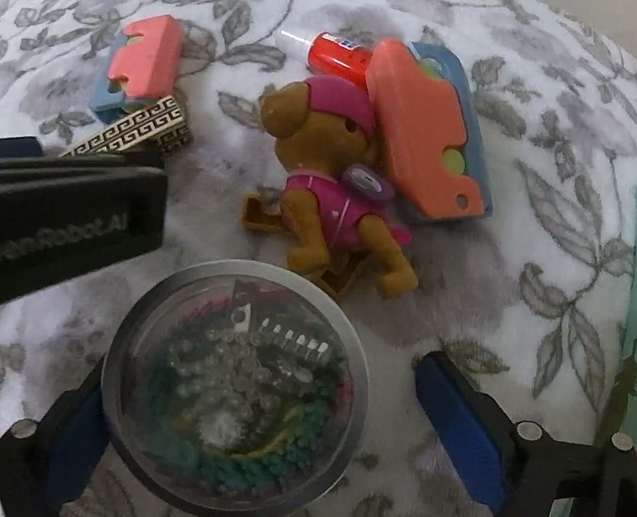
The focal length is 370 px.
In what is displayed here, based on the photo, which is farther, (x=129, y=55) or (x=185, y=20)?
(x=185, y=20)

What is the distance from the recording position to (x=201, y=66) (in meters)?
0.167

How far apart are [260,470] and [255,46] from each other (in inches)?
7.49

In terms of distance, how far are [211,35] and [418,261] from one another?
0.164 metres

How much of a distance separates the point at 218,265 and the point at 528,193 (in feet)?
0.443

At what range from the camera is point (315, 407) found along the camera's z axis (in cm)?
8.6

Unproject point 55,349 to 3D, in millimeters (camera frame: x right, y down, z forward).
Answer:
(-97, 36, 112)

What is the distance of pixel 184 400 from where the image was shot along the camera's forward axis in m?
0.086

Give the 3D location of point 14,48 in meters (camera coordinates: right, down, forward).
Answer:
(-0.233, -0.166, 0.183)

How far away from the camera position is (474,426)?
7.9cm

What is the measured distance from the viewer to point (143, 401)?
0.084m

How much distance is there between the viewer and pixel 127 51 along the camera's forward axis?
0.146 metres

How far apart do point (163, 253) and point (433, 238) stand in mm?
101

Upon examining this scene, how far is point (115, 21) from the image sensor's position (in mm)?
187

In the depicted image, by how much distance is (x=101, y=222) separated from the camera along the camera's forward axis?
0.214ft

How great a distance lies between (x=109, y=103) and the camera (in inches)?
5.33

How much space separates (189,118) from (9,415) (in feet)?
0.498

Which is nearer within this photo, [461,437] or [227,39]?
[461,437]

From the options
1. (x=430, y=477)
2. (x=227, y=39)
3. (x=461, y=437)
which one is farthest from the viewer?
(x=227, y=39)

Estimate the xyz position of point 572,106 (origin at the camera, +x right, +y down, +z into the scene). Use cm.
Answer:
(15.7, -8.8, 17.3)

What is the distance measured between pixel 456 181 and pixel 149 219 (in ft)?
0.323

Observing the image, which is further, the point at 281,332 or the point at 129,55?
the point at 129,55

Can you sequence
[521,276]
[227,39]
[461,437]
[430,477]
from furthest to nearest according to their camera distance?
[227,39] > [521,276] > [430,477] > [461,437]
